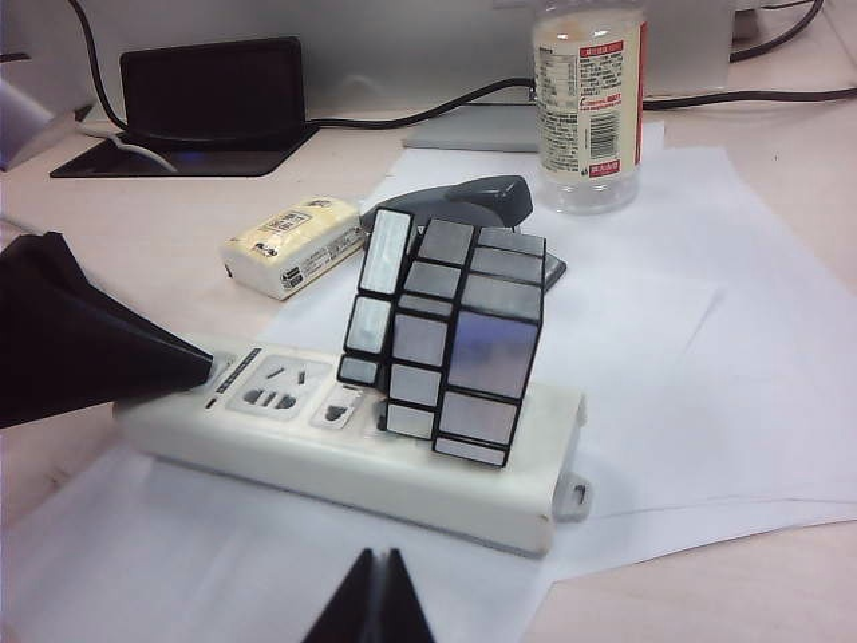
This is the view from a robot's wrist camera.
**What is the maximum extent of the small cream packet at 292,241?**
around 8.9cm

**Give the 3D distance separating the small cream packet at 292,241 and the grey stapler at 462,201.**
around 11.0cm

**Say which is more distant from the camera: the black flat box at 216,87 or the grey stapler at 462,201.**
the black flat box

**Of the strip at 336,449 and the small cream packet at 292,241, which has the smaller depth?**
the strip

